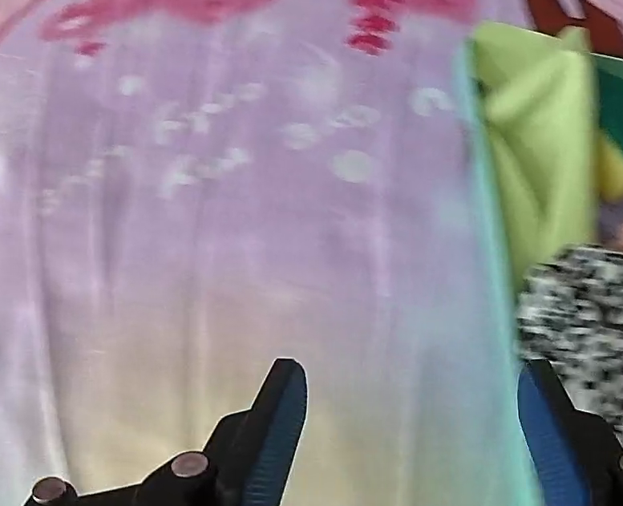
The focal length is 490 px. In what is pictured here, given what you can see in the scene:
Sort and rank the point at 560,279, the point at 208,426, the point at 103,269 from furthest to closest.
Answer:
1. the point at 103,269
2. the point at 208,426
3. the point at 560,279

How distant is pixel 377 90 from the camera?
0.25m

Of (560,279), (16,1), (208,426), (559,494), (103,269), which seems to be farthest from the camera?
(16,1)

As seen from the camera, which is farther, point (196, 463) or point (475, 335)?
point (475, 335)

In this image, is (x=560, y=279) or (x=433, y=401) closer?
(x=560, y=279)

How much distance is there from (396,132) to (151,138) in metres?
0.12

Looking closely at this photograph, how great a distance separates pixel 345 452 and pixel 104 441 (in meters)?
0.10

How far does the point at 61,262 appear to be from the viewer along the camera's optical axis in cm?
20.5

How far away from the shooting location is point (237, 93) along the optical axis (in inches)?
9.73

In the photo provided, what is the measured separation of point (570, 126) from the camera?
18.5 centimetres

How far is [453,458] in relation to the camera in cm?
17.2

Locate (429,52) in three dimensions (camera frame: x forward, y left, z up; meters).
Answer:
(0.263, -0.065, 0.116)

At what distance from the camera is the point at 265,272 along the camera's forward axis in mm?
204

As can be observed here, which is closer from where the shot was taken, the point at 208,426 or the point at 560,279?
the point at 560,279

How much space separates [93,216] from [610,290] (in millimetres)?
218

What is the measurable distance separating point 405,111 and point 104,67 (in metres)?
0.17

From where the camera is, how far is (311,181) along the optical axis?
223mm

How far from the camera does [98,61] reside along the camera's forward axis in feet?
0.85

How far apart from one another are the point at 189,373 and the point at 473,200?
0.481 ft

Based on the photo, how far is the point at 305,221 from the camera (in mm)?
214

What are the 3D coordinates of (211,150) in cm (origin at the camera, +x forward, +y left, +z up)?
(23.2, 4.9, 4.9)

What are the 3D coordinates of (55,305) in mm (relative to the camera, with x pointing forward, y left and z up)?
(197, 114, -23)

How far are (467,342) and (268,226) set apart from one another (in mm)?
97
